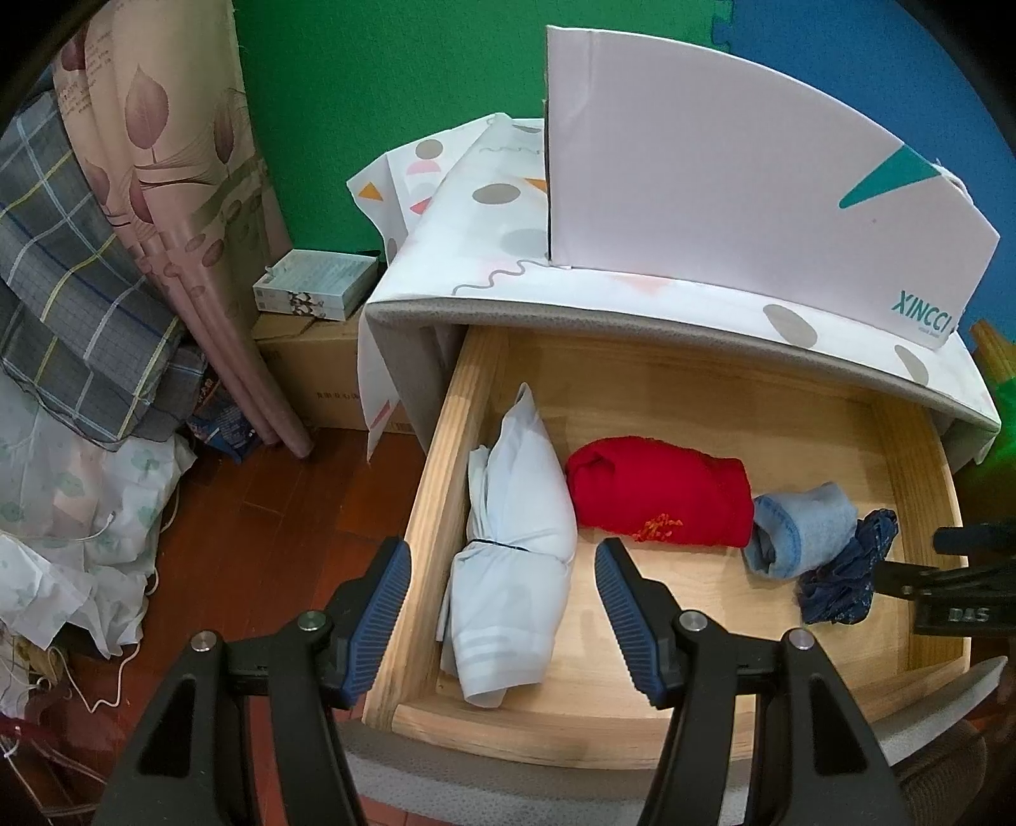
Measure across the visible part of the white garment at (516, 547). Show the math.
True span ≈ 5.9 cm
Edge pixels: (467, 538), (573, 558)
Span in pixels = √((573 − 467)² + (558 − 538)²) = 108 px
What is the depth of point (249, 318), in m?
0.511
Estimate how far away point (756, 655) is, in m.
0.063
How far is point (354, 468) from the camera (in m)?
0.669
